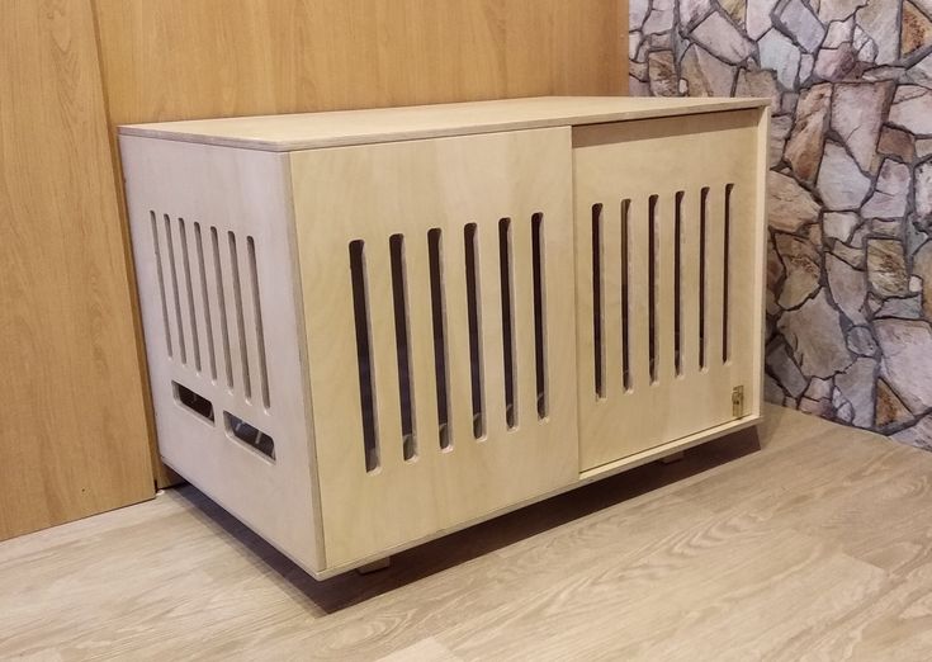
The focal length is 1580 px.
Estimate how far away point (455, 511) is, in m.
2.49
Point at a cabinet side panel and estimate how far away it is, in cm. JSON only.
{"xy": [227, 331], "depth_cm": 248.5}
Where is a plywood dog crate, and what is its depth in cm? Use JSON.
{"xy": [445, 306], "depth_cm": 242.6}
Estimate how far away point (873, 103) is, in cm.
284.7
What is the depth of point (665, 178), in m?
2.67
